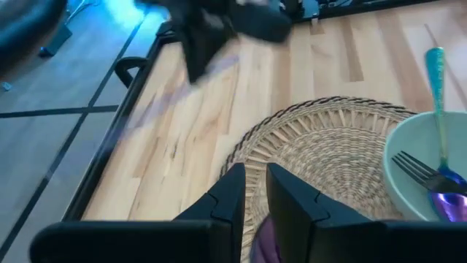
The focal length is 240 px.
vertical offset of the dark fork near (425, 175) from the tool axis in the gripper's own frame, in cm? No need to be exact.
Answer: It's 9 centimeters down in the gripper's frame.
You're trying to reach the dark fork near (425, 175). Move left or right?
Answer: Looks like right.
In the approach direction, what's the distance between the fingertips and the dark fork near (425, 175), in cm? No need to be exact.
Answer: That'd be 15 centimeters.
